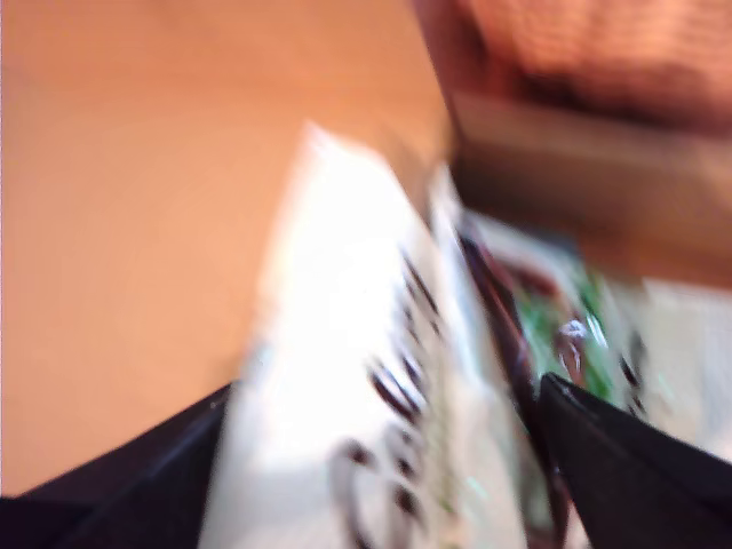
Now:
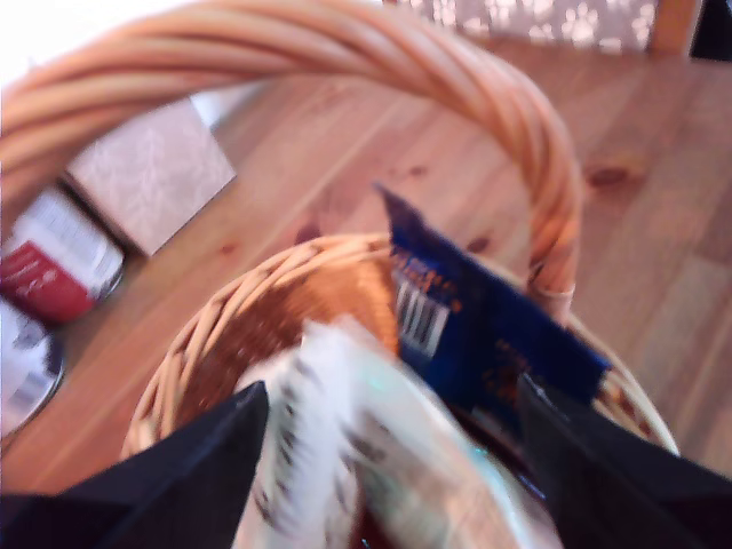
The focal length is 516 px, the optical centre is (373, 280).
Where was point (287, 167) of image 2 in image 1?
out of view
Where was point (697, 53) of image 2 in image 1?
out of view
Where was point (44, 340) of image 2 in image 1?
out of view
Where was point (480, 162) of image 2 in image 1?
out of view
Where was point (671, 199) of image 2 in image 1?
out of view
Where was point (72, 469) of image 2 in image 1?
out of view
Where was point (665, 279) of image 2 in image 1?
out of view
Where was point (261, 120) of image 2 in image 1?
out of view
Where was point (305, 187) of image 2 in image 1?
out of view
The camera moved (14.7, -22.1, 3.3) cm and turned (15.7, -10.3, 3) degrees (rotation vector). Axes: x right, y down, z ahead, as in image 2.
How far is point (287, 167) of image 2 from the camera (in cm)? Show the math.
Match in image 1: out of view, so can't triangulate
Depth ≈ 48.5 cm
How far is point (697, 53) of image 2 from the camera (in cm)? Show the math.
Match in image 1: out of view, so can't triangulate
Depth ≈ 42.8 cm
